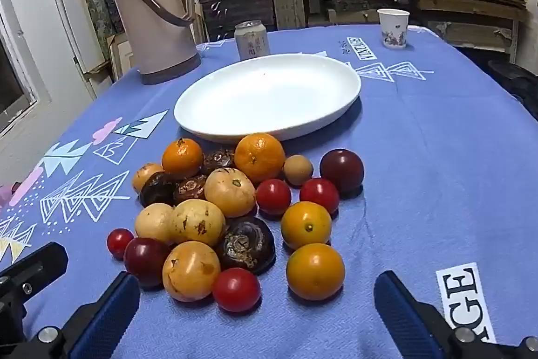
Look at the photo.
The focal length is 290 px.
**Turn the picture a full 360 degrees. Is the paper cup now to the left or right of the red tomato @ (x=235, y=290)?**
right

**Under the rule 'ignore the red tomato @ (x=235, y=290) unless it is the farther of it and the orange @ (x=259, y=154) from the lens', is the red tomato @ (x=235, y=290) ignored?**
yes

**Would a line sliding down from the top of the photo reach the paper cup before the red tomato @ (x=235, y=290)?**
yes

**To make the paper cup as far from the camera as the orange @ (x=259, y=154), which way would the paper cup need to move, away from the camera or toward the camera?**
toward the camera

**A scanner reads this picture one horizontal line at a time, beginning with the bottom line. Which of the paper cup or the red tomato @ (x=235, y=290) does it reach first?**
the red tomato

**If the paper cup were slid sideways to the nearer side edge of the photo, which edge would it reach, left or right?**
right

